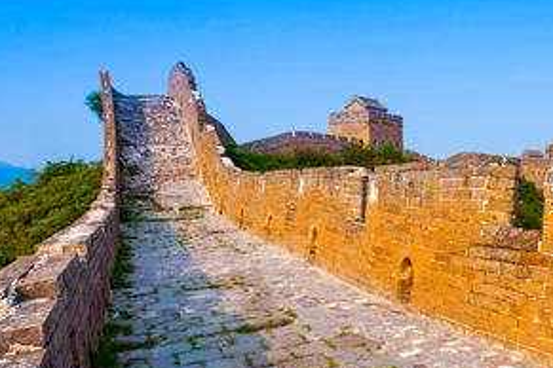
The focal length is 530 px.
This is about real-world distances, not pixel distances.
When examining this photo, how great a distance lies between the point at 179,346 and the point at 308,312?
5.35ft

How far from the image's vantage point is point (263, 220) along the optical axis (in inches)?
482

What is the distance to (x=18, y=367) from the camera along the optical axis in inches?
90.2

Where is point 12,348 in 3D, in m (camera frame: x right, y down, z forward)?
(-1.12, 0.73, 2.51)

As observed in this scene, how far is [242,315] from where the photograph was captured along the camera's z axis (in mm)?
5948

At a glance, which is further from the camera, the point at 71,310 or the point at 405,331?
the point at 405,331

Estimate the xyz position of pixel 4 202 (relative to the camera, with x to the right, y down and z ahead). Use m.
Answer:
(-7.11, 0.59, 15.96)

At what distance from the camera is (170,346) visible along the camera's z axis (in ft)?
16.4

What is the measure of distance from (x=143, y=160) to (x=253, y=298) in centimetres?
1593

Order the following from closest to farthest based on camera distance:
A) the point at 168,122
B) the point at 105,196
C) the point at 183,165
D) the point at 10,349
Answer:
the point at 10,349 → the point at 105,196 → the point at 183,165 → the point at 168,122

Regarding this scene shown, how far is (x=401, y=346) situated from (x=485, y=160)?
77.3 inches

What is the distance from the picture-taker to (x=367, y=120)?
147ft

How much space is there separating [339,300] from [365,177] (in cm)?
188

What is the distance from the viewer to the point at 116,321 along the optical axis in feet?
19.4

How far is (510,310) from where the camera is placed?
4.34m

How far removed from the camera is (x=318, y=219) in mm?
9090

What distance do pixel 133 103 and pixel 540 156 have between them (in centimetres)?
1942

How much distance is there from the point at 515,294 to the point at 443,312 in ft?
3.73

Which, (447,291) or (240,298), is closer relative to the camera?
(447,291)

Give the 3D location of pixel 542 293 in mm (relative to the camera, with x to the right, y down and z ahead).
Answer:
(2212, 907, 4008)

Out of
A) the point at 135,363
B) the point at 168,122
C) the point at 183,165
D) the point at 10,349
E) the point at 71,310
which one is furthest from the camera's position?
the point at 168,122

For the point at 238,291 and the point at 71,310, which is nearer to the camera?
the point at 71,310

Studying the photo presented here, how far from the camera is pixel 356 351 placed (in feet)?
14.8
